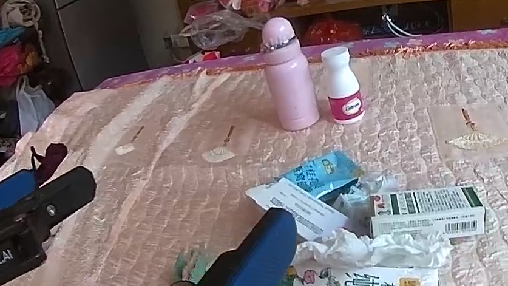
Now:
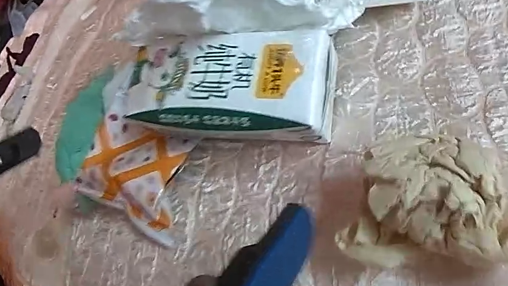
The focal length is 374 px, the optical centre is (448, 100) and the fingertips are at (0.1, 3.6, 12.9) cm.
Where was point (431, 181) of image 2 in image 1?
out of view
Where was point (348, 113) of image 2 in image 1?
out of view
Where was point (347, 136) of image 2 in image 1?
out of view
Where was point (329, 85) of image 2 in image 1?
out of view
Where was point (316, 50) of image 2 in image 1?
[435, 282]
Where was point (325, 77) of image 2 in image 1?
out of view
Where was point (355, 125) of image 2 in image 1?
out of view
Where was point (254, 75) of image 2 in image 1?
out of view
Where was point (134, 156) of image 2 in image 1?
out of view
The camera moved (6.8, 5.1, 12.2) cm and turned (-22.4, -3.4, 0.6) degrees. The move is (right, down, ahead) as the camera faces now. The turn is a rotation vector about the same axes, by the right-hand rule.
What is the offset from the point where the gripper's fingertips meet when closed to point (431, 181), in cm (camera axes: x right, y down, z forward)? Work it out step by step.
In image 1: out of view, so can't triangulate
Depth by eye: about 12.2 cm
Right of the camera = (x - centre x) * depth / focal length = (431 - 448) * 12.2 / 374 = -0.6 cm
Down from the camera = (y - centre y) * depth / focal length = (181 - 100) * 12.2 / 374 = 2.6 cm
From the fingertips = (right, down, depth) - fingertips = (-0.6, 2.6, 12.2) - (0.1, 3.6, 12.9) = (-0.7, -1.0, -0.7) cm
Is that point where the fingertips would close? maybe
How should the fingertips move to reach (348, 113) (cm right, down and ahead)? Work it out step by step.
In image 1: out of view, so can't triangulate
Depth by eye: about 19.3 cm
Right of the camera = (x - centre x) * depth / focal length = (348 - 448) * 19.3 / 374 = -5.2 cm
Down from the camera = (y - centre y) * depth / focal length = (113 - 100) * 19.3 / 374 = 0.7 cm
From the fingertips = (right, down, depth) - fingertips = (-5.2, 0.7, 19.3) - (0.1, 3.6, 12.9) = (-5.3, -2.9, 6.4) cm
Is that point where the fingertips would close? no
